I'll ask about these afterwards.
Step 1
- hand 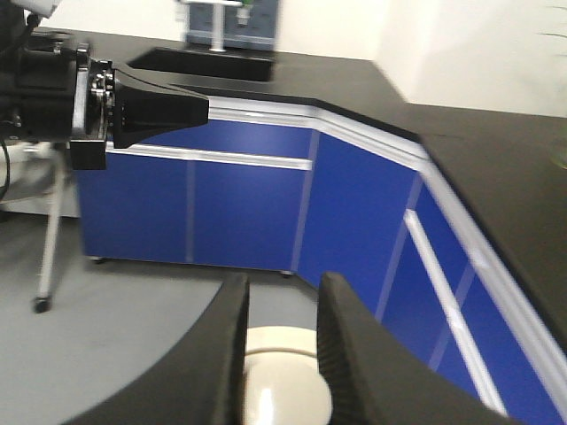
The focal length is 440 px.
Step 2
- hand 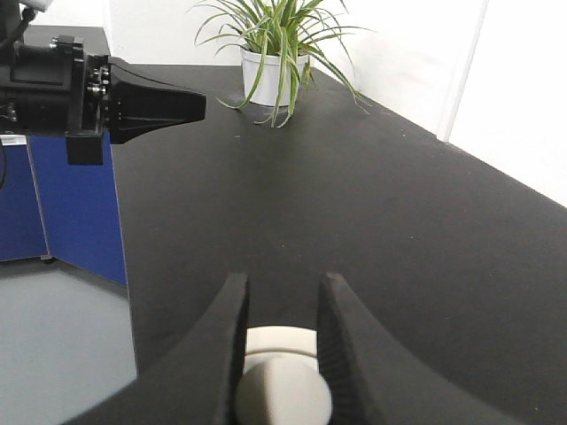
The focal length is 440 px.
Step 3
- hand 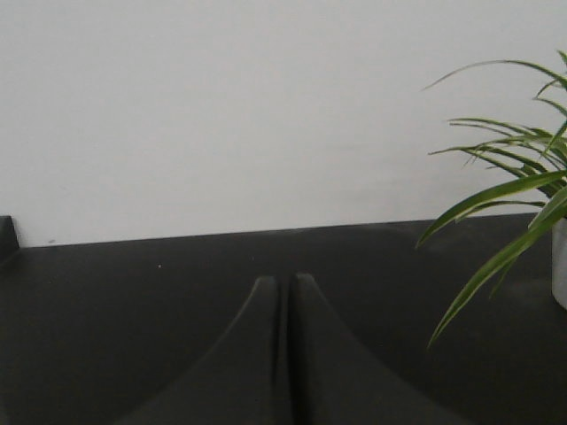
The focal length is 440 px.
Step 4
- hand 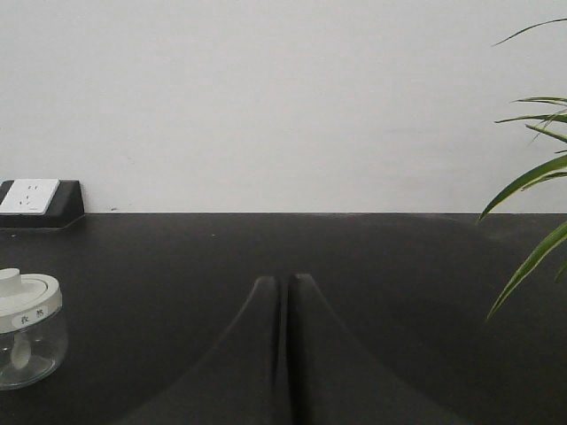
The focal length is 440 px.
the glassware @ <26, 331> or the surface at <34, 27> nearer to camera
the glassware @ <26, 331>
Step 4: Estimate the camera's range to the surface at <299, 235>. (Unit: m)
It's 0.75 meters away.
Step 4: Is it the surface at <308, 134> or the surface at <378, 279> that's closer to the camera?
The surface at <378, 279>, by the look of it.
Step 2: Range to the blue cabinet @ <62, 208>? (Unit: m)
The depth is 1.48 meters.
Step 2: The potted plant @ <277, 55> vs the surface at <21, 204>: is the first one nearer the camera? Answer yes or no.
Yes
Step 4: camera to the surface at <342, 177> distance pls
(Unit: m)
It's 0.87 meters away.
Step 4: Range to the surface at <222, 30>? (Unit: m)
0.78 meters.
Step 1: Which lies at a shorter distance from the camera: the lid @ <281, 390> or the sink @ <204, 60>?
That's the lid.
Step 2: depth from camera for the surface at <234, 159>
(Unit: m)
I'd say 0.83 meters.
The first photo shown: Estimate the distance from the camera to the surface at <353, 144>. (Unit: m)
Depth: 1.28 meters.
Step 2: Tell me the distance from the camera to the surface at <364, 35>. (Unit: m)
1.33 meters or so.
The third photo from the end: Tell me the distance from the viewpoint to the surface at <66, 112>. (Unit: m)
The camera is 0.30 meters from the surface at <66, 112>.
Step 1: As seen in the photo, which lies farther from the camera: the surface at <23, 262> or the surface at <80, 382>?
My answer is the surface at <23, 262>.
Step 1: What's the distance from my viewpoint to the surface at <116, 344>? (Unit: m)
I'd estimate 1.36 meters.
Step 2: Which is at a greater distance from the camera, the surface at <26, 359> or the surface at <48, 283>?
That would be the surface at <48, 283>.
